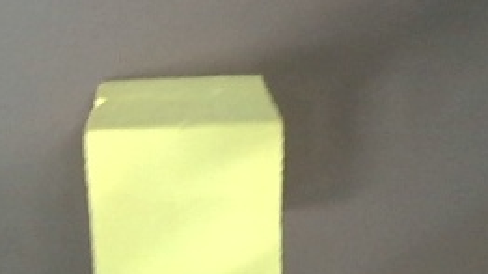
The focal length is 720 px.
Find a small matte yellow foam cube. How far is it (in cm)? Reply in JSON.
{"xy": [183, 151], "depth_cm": 22.4}
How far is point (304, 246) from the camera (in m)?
0.298
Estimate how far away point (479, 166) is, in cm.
29.4
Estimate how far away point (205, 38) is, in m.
0.275
